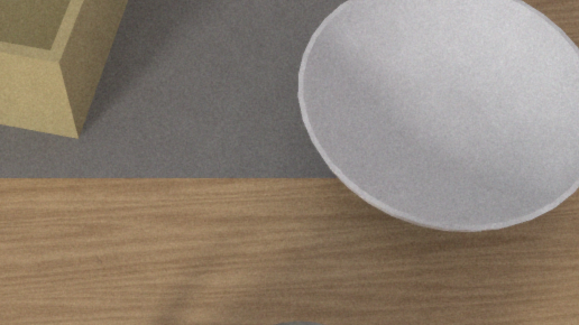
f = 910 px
[request] What's the straight distance from the spot at x=422, y=123 over to the bowl at x=450, y=104 in inches? Don't use digits.
[reply] one inch
[request] Quick one: depth of the bowl at x=450, y=104 in inches? Don't use digits.
[reply] twenty-two inches
[request] How much distance separates the camera from the spot at x=488, y=35 in inches? Don't use digits.
[reply] twenty-two inches
[request] what is distance of the spot at x=444, y=265 to the camera
Measure in inches. Don't use digits.
[reply] twenty inches
[request] camera to the spot at x=422, y=123 distance pls
Measure in inches. Don't use digits.
[reply] twenty-two inches
[request] What's the range from the camera to the spot at x=465, y=323 in inches? Don't use digits.
[reply] nineteen inches
